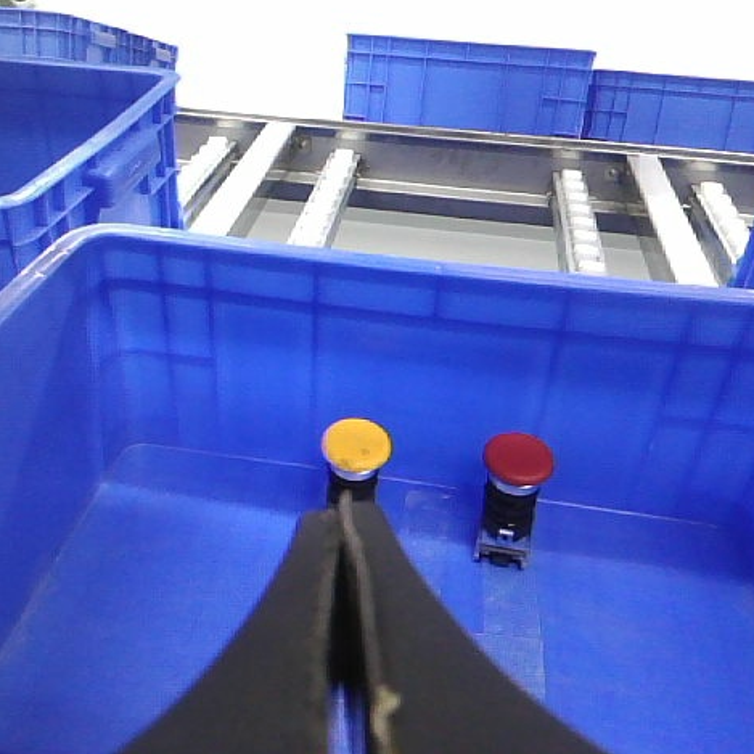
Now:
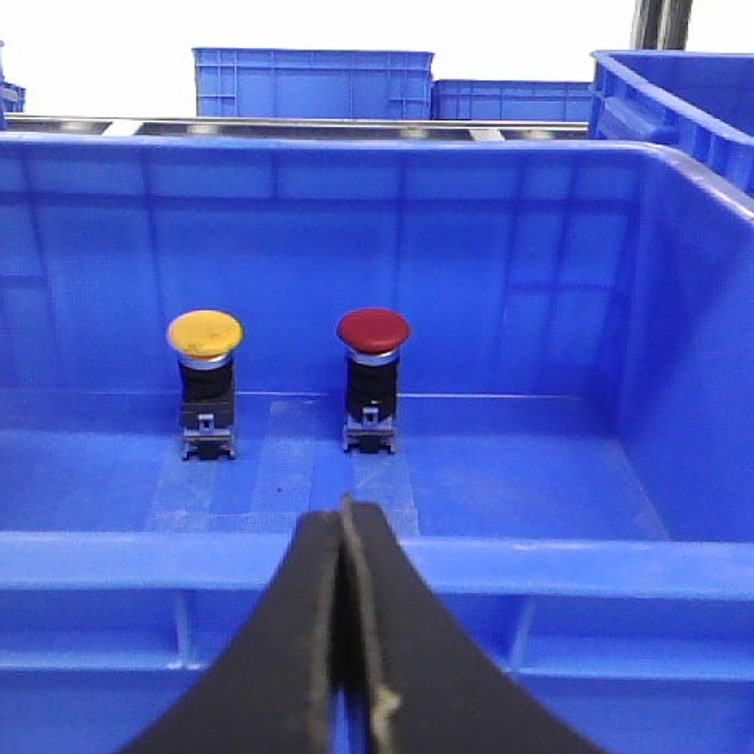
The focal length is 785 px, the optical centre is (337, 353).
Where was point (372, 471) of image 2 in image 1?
[500, 587]
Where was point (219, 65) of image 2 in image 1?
[372, 52]
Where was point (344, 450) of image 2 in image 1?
[475, 559]
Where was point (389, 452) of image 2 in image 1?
[519, 568]
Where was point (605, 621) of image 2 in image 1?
out of view
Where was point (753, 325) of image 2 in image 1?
out of view
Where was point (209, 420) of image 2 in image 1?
hidden
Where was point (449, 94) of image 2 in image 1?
[606, 84]
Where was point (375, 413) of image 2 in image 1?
[510, 535]
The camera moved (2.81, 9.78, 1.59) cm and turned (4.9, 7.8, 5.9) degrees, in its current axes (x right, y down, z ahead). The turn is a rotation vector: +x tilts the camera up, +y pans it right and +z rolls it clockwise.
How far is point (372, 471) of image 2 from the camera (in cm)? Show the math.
Same point in image 1: (500, 587)
Lens distortion: small
Without the rotation = (500, 587) rotated by (-4.9, -7.8, -5.9) degrees = (421, 643)
Disparity in y = 643 - 471 = 172 px
Pixels from centre = 643 - 353 = 290 px
Depth = (focal length * move down - pixels from centre * move ahead) / disparity = (785 * 9.78 - 290 * 1.59) / 172 = (7677.3 - 461.1) / 172 = 7216.2 / 172 = 42.0 cm
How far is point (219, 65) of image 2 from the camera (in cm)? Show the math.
Same point in image 1: (372, 52)
Lens distortion: small
Without the rotation = (372, 52) rotated by (-4.9, -7.8, -5.9) degrees = (238, 129)
Disparity in y = 129 - 65 = 64 px
Pixels from centre = 129 - 353 = -224 px
Depth = (focal length * move down - pixels from centre * move ahead) / disparity = (785 * 9.78 - (-224) * 1.59) / 64 = (7677.3 - (-356.16)) / 64 = 8033.46 / 64 = 125.5 cm
